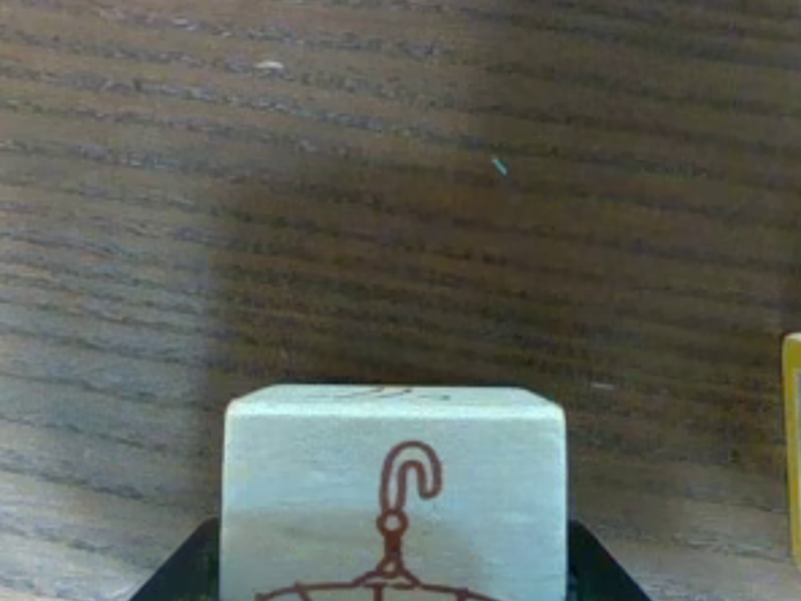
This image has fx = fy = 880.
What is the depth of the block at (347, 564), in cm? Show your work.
Actual size ≈ 2.9 cm
Opposite edges: (222, 563), (563, 568)
Size in pixels = √((563 − 222)² + (568 − 563)²) = 341 px
Distance = focal length × actual size / size in pixels = 880 × 2.9 / 341 = 7.5 cm
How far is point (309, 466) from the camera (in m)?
0.076
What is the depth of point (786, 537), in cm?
11.2
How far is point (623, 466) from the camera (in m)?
0.112
